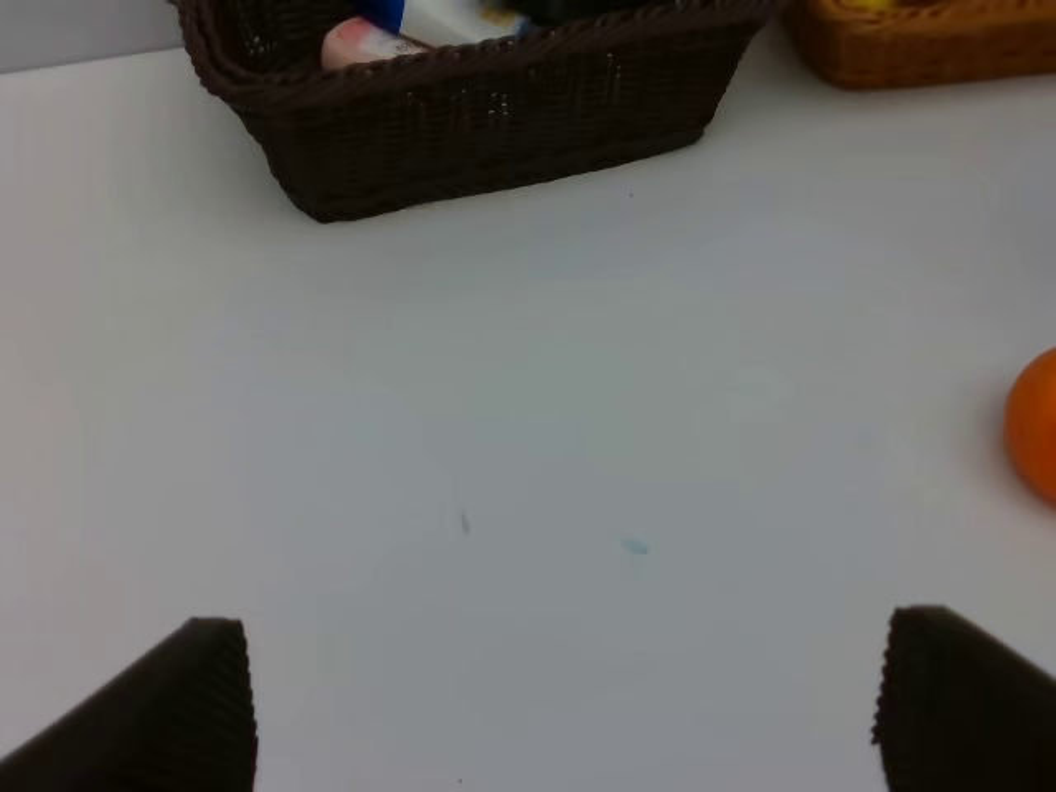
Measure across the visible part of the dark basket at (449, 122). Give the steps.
Actual span ≈ 25.4 cm
Opposite edges: (235, 110), (715, 110)
Span in the image = 715 - 235 = 480 px
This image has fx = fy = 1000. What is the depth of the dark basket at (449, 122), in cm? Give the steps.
Distance = focal length · actual span / span in the image = 1000 · 25.4 / 480 = 52.9 cm
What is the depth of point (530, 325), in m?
0.496
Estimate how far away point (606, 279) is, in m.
0.515
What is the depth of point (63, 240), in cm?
52.4
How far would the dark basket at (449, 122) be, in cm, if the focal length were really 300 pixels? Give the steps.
Distance = focal length · actual span / span in the image = 300 · 25.4 / 480 = 15.9 cm
